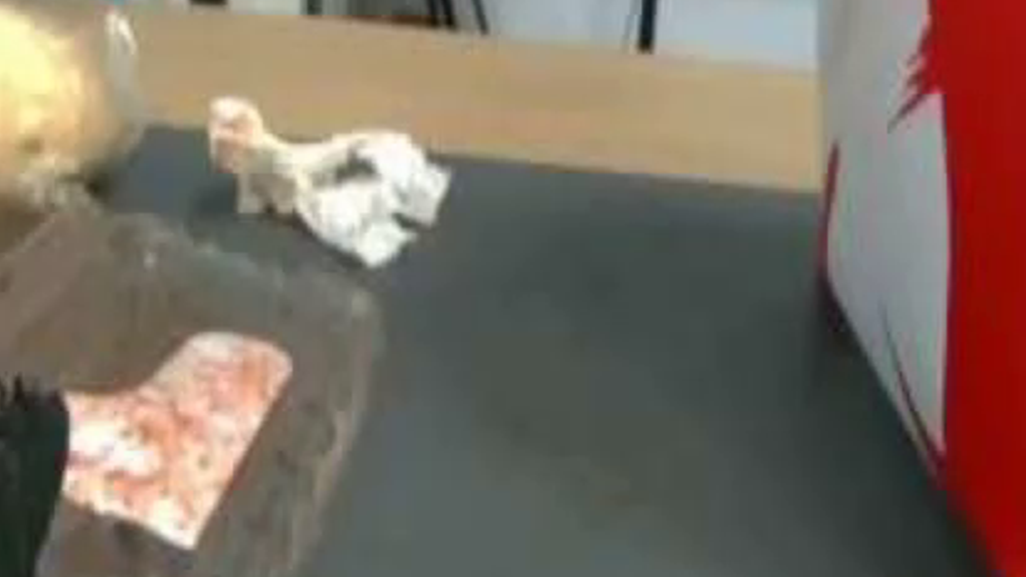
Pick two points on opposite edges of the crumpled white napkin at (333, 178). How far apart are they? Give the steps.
Physical size ≈ 10.1 cm
Edge pixels: (208, 122), (432, 222)
Size in pixels = sqrt((432 - 208)^2 + (222 - 122)^2) = 245 px
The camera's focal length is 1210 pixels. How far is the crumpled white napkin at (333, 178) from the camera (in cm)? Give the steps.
Depth = focal length * physical size / size in pixels = 1210 * 10.1 / 245 = 49.9 cm
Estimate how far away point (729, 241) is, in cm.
55.5
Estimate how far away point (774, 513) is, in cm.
37.4
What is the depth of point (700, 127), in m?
0.71
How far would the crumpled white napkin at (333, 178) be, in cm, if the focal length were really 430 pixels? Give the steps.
Depth = focal length * physical size / size in pixels = 430 * 10.1 / 245 = 17.7 cm
